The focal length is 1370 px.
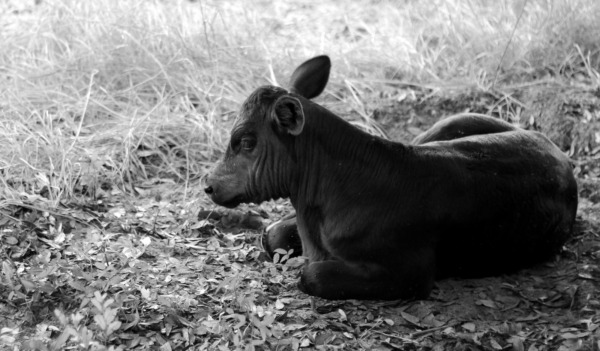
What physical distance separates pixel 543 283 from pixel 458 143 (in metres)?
1.29

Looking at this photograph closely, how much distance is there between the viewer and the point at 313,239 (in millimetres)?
10102

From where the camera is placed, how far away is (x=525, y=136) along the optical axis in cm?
1112

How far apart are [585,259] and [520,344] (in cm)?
257

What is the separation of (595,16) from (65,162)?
7859 millimetres

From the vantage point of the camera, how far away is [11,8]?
18.4 metres

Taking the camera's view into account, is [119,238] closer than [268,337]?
No

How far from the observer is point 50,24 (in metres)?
16.4

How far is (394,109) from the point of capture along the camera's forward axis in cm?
1550

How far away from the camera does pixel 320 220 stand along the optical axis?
10.1 metres

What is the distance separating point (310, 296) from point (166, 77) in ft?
18.0

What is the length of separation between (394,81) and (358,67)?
988 millimetres

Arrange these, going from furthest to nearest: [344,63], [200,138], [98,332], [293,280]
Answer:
[344,63] > [200,138] > [293,280] > [98,332]

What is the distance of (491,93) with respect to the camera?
15461mm

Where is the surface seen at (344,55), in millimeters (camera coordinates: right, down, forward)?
(549, -1482, 16875)

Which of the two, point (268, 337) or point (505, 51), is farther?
point (505, 51)

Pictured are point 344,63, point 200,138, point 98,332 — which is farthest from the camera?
point 344,63

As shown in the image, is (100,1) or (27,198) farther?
(100,1)

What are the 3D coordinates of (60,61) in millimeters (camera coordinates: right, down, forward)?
(-2714, -1294, 15461)

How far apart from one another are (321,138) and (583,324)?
226 cm

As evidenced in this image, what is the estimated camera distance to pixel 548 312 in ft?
33.0

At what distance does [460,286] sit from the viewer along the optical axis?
10.5 metres

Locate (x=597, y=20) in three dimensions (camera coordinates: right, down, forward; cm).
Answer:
(366, -191, 1683)
